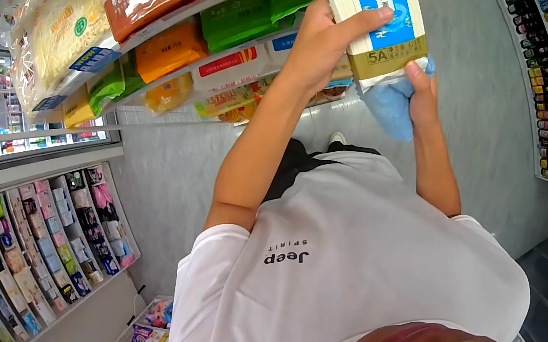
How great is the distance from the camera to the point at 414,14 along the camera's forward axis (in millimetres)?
179

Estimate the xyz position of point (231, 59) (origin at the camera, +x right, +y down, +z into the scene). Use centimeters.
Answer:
(-11.9, -30.4, 62.8)

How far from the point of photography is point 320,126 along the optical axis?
149.2 cm

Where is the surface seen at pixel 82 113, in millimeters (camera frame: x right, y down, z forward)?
(-404, -109, 393)

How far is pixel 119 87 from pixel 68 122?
19.2 cm

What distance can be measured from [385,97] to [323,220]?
0.177 meters

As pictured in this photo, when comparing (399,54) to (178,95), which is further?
(178,95)

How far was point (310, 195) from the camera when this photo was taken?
40.1 centimetres

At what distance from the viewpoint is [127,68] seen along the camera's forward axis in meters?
0.374

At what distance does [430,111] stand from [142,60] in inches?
17.90

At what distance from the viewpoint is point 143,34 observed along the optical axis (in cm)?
24.0

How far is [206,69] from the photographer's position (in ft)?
2.102

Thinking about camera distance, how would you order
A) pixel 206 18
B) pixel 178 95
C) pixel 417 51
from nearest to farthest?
pixel 417 51, pixel 206 18, pixel 178 95

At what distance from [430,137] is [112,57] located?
1.503ft

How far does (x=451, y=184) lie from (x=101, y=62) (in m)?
0.576

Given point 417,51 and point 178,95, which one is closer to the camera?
point 417,51

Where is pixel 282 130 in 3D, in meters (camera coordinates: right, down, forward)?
(0.010, -0.048, 0.291)

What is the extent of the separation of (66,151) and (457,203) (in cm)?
216.3

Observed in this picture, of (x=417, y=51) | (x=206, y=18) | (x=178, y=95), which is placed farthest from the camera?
(x=178, y=95)

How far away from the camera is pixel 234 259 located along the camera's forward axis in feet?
0.916

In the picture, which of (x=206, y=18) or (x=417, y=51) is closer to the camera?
(x=417, y=51)

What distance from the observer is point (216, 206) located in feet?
1.227

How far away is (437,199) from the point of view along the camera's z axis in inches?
13.68
